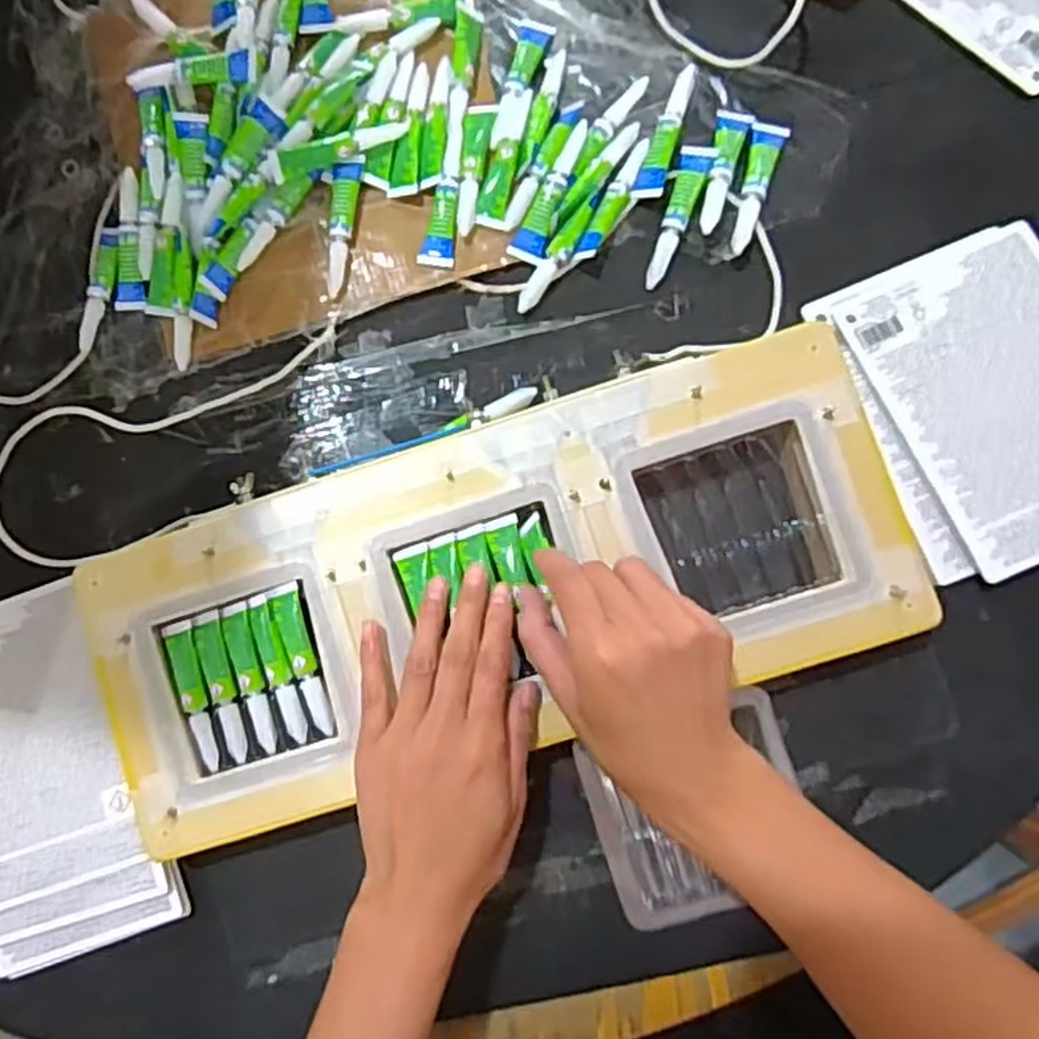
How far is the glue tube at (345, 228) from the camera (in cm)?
49.1
